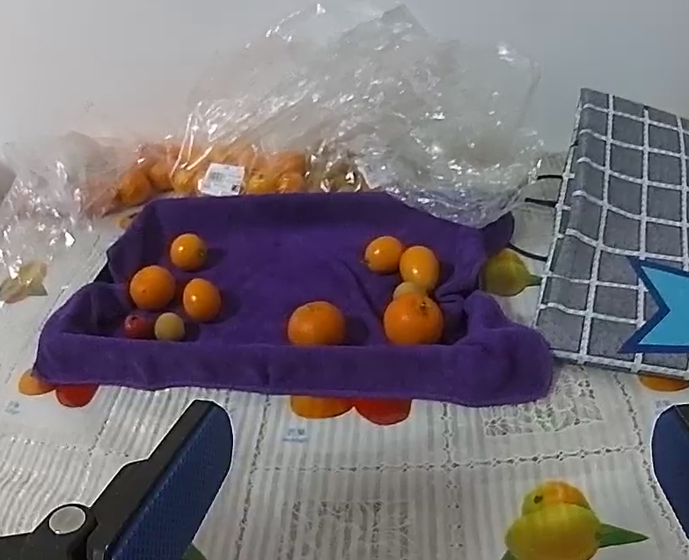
What's the camera's distance to pixel (269, 292) (cm)?
About 46.0cm.

What's the camera's distance to pixel (415, 155) (cm)?
About 51.5cm.

What's the camera's distance to pixel (374, 388) (cm)?
About 36.0cm.

What's the camera's distance to pixel (570, 275) (cm)?
About 40.8cm.

What's the camera's distance to pixel (28, 339) (cm)?
About 44.9cm.

What's the camera's distance to pixel (348, 497) (cm)?
About 30.5cm.

